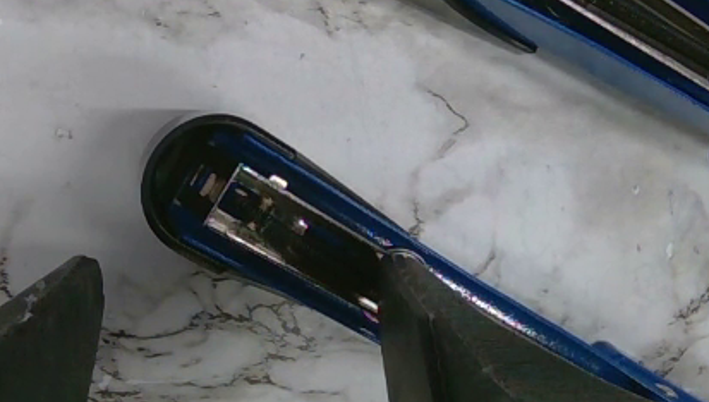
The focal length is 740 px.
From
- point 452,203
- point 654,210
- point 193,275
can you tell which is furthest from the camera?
point 654,210

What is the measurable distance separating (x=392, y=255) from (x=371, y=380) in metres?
0.053

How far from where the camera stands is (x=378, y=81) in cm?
17.0

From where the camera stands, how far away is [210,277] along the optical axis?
163 millimetres

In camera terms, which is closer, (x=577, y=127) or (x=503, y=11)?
(x=503, y=11)

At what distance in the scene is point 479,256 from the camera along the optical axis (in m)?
0.193

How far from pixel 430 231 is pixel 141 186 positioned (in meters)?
0.074

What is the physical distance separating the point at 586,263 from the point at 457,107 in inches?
2.41

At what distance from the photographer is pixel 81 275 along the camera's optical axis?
127mm

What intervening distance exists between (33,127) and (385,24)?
7.9 cm

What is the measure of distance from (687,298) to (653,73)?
0.280 ft

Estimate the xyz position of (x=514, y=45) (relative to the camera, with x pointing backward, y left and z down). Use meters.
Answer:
(-0.176, -0.037, -0.036)

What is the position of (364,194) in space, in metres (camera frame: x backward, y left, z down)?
(-0.175, -0.002, -0.002)

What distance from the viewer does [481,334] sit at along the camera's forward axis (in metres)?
0.103

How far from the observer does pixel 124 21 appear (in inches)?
5.67

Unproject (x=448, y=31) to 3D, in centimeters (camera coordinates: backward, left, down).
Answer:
(-17.5, -2.1, -3.9)

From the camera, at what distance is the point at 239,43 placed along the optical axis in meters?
0.155

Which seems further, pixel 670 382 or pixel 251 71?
pixel 670 382

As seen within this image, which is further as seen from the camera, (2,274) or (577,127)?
(577,127)

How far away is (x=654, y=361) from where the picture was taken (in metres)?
0.227

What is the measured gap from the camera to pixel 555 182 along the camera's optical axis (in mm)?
198

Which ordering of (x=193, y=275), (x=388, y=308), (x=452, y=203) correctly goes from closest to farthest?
(x=388, y=308)
(x=193, y=275)
(x=452, y=203)

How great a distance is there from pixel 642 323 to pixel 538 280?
1.63 inches
